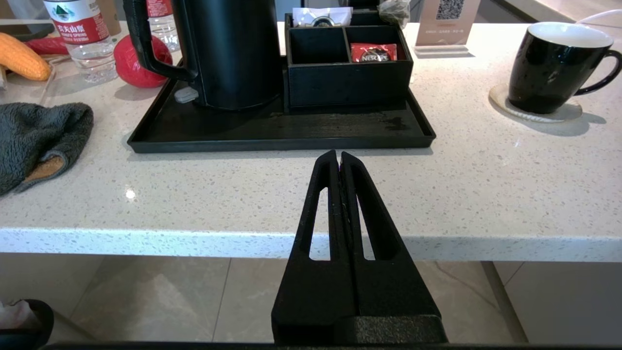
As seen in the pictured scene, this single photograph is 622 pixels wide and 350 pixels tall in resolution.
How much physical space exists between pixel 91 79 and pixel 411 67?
48.7 cm

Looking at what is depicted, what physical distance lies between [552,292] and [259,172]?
91.9 centimetres

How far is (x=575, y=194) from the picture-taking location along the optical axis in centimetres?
31.4

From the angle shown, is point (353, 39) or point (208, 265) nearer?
point (353, 39)

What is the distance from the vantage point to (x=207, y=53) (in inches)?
15.08

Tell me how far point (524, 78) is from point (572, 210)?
198 millimetres

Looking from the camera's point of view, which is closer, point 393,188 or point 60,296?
point 393,188

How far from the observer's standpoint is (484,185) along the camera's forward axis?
326 millimetres

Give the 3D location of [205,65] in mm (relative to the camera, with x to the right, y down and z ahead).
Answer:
(-132, -143, 393)

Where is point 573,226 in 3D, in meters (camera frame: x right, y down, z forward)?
(0.242, 0.043, 0.289)

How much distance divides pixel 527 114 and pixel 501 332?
933mm

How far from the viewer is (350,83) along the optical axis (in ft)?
1.373

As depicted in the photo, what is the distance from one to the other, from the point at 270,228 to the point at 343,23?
33.3cm

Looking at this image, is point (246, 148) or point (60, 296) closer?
point (246, 148)

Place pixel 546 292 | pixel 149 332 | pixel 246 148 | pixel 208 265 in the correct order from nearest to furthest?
1. pixel 246 148
2. pixel 546 292
3. pixel 149 332
4. pixel 208 265

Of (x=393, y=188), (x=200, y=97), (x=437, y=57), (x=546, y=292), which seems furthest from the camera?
(x=546, y=292)

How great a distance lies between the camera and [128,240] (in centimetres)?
30.2

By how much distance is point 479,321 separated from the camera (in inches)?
41.94

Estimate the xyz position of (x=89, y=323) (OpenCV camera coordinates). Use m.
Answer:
(-0.772, 0.500, 1.093)

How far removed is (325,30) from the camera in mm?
445

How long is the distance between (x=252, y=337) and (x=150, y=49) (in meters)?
0.957

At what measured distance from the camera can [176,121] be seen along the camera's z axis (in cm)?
40.9

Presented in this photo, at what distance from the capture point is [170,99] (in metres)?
0.448
